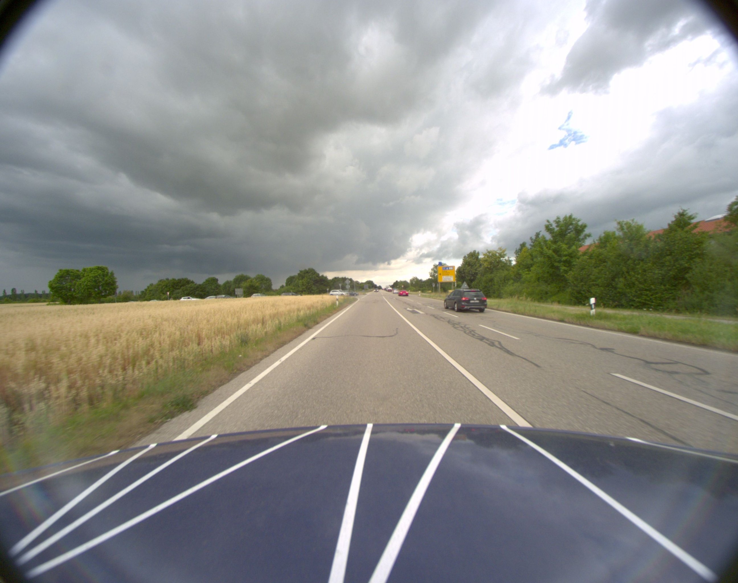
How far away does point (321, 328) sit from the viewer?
11208 millimetres

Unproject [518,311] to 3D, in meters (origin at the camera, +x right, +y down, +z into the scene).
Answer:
(8.67, 1.03, 15.22)

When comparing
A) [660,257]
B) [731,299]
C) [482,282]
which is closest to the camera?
[731,299]

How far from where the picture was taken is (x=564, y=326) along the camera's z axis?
10919 mm

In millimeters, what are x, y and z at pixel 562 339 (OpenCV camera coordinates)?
(6186, 1464, 8359)

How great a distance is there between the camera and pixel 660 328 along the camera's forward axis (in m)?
8.26

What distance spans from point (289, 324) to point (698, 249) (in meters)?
21.1

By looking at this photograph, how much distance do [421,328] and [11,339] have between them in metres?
10.6

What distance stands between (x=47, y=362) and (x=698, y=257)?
24.4 meters

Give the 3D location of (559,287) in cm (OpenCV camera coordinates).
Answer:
(1787, -63, 2445)

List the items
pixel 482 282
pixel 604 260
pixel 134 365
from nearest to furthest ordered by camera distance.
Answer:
pixel 134 365, pixel 604 260, pixel 482 282

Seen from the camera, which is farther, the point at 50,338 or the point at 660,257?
the point at 660,257

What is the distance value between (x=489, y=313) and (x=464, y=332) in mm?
5850

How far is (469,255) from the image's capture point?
4877 centimetres

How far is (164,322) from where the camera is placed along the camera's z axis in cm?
672

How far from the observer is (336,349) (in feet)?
23.5

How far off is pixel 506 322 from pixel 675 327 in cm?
532

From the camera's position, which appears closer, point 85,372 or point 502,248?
point 85,372

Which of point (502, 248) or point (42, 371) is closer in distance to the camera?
point (42, 371)

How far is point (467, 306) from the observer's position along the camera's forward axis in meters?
14.5

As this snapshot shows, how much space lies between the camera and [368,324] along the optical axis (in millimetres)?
11718

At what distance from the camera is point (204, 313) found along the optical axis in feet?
28.3

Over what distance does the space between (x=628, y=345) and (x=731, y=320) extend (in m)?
9.31
